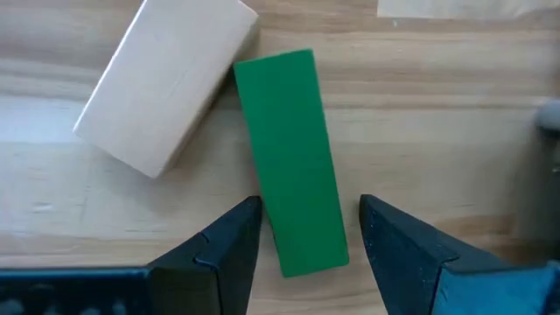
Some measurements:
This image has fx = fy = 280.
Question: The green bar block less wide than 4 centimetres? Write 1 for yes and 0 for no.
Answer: 1

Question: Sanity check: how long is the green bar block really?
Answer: About 7 centimetres.

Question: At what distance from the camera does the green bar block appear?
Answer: Roughly 9 centimetres.

